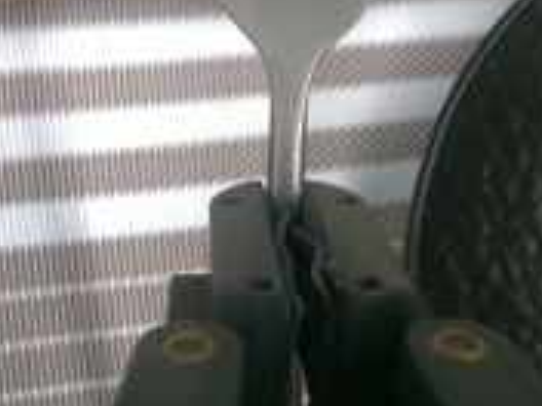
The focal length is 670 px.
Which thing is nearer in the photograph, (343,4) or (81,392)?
(343,4)

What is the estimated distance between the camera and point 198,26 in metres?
0.180

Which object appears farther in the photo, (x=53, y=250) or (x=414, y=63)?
(x=414, y=63)

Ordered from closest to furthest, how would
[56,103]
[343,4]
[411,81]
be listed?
1. [343,4]
2. [56,103]
3. [411,81]

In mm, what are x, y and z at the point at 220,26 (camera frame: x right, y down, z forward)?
(-14, -48, 181)

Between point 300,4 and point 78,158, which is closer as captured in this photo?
point 300,4

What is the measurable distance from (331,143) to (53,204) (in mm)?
77

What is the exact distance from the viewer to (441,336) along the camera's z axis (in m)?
0.072

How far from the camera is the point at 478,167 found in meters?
0.181

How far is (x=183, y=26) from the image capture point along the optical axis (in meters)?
0.179

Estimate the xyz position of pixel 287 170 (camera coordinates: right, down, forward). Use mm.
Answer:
(2, -5, 97)

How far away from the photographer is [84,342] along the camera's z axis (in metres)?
0.173

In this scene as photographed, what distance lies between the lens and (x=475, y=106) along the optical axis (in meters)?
0.177

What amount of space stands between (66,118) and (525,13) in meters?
0.122

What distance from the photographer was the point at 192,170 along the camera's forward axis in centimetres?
17.9

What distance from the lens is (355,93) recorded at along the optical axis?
19.1 cm

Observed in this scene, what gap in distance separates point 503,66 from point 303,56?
10.0cm

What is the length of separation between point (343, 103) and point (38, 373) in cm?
11.0

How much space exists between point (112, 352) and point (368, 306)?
0.382 feet

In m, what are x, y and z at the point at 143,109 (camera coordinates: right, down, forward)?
(-0.034, -0.025, 0.176)

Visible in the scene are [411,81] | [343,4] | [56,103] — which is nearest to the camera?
[343,4]

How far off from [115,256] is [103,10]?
65 mm

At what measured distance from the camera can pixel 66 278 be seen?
17.1 centimetres
